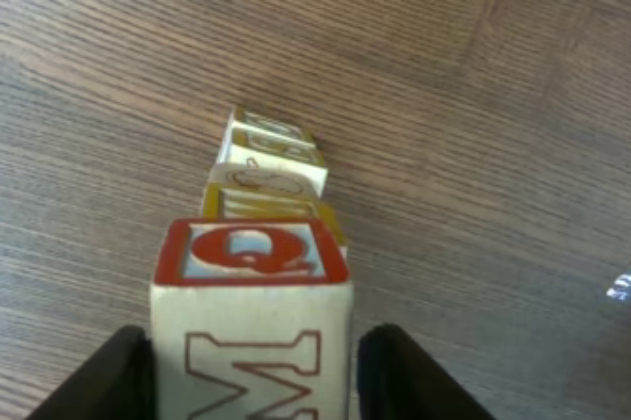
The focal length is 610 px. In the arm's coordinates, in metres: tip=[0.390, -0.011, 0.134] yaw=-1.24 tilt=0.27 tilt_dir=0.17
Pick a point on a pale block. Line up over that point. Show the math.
Pale block: at (257, 149)
Spot straight below the gripper: (258, 357)
Offset right in the image ≈ 0.003 m
Offset up in the image ≈ 0.014 m
Image right, in the arm's axes = (cos(yaw), sin(yaw)) = (cos(-1.24), sin(-1.24)) = (0.325, -0.946)
Image up, in the arm's axes = (-sin(yaw), cos(yaw)) = (0.946, 0.325)
Move = offset right × image right + offset up × image up = 0.003 × (0.325, -0.946) + 0.014 × (0.946, 0.325) = (0.014, 0.002) m
Target = tip + move = (0.390, -0.011) + (0.014, 0.002) = (0.404, -0.009) m
Length of the move = √(0.014² + 0.002²) = 0.014 m
Lined up to begin with (within 0.02 m)? 0.014 < 0.02, so yes
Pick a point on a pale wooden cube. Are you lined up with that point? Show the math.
Pale wooden cube: at (253, 279)
Spot straight below the gripper: (258, 357)
Offset right in the image ≈ -0.001 m
Offset up in the image ≈ 0.014 m
Image right, in the arm's axes = (cos(yaw), sin(yaw)) = (cos(-1.24), sin(-1.24)) = (0.325, -0.946)
Image up, in the arm's axes = (-sin(yaw), cos(yaw)) = (0.946, 0.325)
Move = offset right × image right + offset up × image up = -0.001 × (0.325, -0.946) + 0.014 × (0.946, 0.325) = (0.013, 0.005) m
Target = tip + move = (0.390, -0.011) + (0.013, 0.005) = (0.403, -0.006) m
Length of the move = √(0.013² + 0.005²) = 0.014 m
Lined up (within 0.02 m)? 0.014 < 0.02, so yes
